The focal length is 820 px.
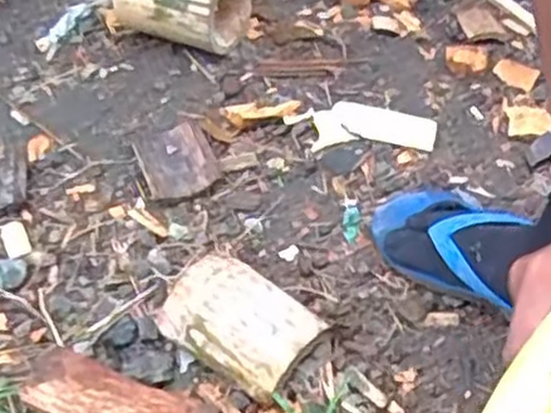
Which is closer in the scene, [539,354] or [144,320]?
[539,354]

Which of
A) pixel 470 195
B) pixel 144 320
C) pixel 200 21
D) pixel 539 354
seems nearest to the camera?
pixel 539 354

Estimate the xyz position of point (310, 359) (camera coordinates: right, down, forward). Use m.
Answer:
(0.029, 0.125, 0.668)

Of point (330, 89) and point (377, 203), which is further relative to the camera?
point (330, 89)

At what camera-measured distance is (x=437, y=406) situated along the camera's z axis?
0.645 meters

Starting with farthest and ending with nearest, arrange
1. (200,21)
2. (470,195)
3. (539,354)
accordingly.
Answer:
(200,21) → (470,195) → (539,354)

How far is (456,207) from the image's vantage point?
75.7 cm

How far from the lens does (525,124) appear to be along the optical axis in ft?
2.873

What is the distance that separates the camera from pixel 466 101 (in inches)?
36.03

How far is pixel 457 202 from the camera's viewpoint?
771 mm

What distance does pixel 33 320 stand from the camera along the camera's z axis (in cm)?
71.5

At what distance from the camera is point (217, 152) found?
852 mm

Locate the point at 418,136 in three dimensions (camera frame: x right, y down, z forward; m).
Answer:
(0.155, -0.076, 0.876)

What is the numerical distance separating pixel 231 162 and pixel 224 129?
0.171 feet

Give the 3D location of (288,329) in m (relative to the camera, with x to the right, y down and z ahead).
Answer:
(0.011, 0.099, 0.658)

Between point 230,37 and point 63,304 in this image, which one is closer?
point 63,304

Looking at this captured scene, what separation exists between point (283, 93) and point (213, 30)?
4.13 inches

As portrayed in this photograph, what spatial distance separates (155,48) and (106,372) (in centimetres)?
46.2

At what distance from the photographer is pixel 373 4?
1.033 m

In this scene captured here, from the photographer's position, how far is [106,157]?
2.822 ft

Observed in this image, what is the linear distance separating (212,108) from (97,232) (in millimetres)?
204

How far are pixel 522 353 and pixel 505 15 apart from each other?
0.763 m

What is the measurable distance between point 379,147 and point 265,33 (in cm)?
23.8
